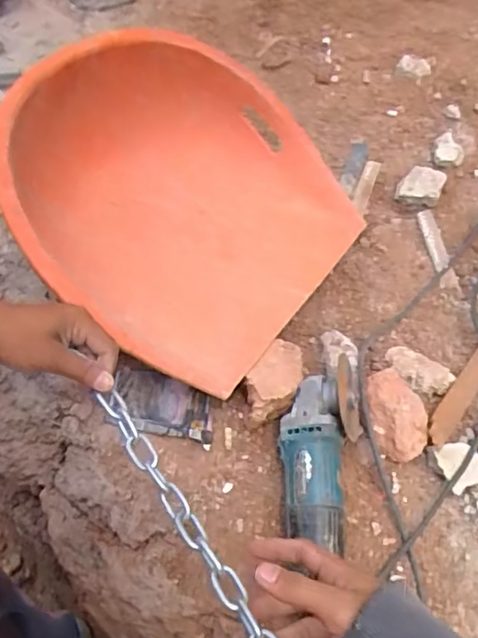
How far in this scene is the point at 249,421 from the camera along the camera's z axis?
2.280ft

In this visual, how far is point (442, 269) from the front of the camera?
2.802 ft

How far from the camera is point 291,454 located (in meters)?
0.625

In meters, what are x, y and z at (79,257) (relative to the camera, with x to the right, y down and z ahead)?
(-0.211, -0.080, 0.767)

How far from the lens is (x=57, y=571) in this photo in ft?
3.930

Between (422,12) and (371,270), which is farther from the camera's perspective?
(422,12)

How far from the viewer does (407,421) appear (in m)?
0.676

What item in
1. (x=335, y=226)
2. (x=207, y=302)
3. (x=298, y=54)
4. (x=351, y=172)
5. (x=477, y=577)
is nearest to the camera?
(x=477, y=577)

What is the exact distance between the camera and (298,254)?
0.806 meters

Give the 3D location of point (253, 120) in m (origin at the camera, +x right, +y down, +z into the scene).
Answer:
(0.021, -0.293, 0.866)

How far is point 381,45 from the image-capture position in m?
1.105

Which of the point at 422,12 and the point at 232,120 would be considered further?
the point at 422,12

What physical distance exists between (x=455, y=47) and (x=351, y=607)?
103.8cm

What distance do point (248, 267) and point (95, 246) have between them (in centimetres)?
20.9

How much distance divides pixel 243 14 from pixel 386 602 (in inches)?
41.39

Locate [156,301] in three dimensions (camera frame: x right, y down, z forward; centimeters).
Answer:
(-10.7, -2.2, 74.7)

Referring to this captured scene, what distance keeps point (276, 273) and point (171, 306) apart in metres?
0.149

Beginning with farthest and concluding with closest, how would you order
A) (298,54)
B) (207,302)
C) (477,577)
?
1. (298,54)
2. (207,302)
3. (477,577)

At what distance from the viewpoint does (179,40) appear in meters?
0.799

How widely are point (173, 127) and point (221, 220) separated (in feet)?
0.501

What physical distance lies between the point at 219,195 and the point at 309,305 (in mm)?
218

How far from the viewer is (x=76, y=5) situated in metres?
0.989
